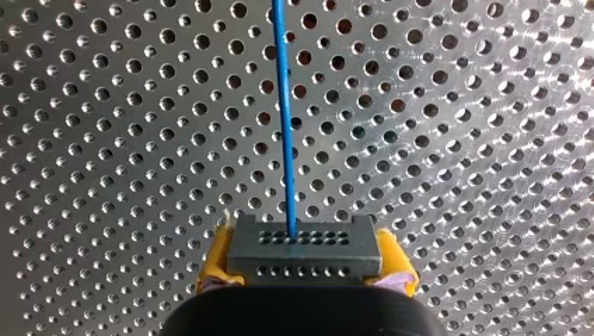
is the spot at pixel 443,72 closer than 43 centimeters to the camera
1. No 2. Yes
2.
Report the depth value at the spot at pixel 352,135.
1. 8.3 centimeters 2. 18.0 centimeters 3. 26.6 centimeters 4. 12.2 centimeters
3.
How far back from the lens is the spot at pixel 44,58?
1. 25.4 centimeters 2. 12.7 centimeters 3. 18.0 centimeters 4. 36.0 centimeters
1.
Depth to the spot at pixel 293,88, please.
1. 5.7 centimeters 2. 2.7 centimeters 3. 12.0 centimeters 4. 25.6 centimeters
4.
Let me check the distance from the spot at pixel 352,135 to the spot at pixel 443,72.
1. 6.5 centimeters 2. 3.9 centimeters
1.
